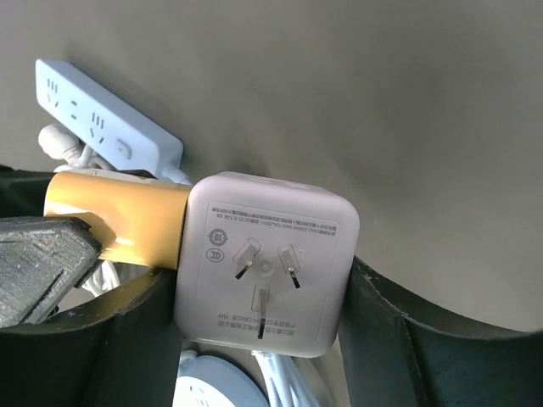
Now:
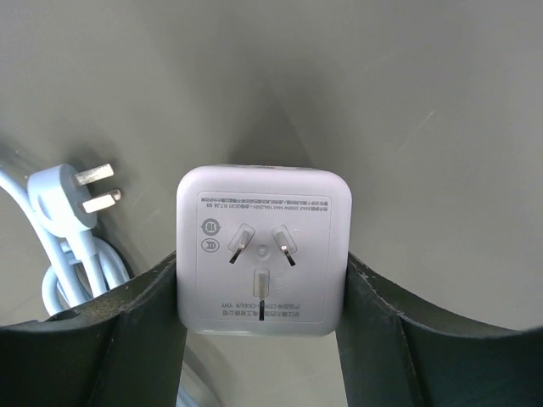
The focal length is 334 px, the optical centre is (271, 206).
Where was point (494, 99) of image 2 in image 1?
out of view
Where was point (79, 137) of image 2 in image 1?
[240, 157]
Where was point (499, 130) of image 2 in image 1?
out of view
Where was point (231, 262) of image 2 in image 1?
moved
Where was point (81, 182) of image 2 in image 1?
hidden
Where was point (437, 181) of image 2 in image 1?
out of view
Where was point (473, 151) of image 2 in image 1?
out of view
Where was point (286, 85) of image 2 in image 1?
[416, 113]
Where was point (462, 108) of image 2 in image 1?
out of view
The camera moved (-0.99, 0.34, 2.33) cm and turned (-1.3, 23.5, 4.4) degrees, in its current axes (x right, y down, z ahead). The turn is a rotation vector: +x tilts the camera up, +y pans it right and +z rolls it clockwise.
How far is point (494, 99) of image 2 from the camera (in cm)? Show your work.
Match in image 1: out of view, so can't triangulate
Depth by eye ≈ 14.3 cm
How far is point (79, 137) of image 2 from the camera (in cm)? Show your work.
Match in image 1: (240, 157)
Lens distortion: small
Corrected for the turn = (240, 157) rotated by (1.3, -23.5, -4.4) degrees = (82, 150)
Disparity in y = 150 - 137 = 13 px
Pixels from centre = 150 - 206 = -56 px
Depth = (focal length * move down - pixels from centre * move ahead) / disparity = (334 * 0.34 - (-56) * 2.33) / 13 = (113.56 - (-130.48)) / 13 = 244.04 / 13 = 18.8 cm
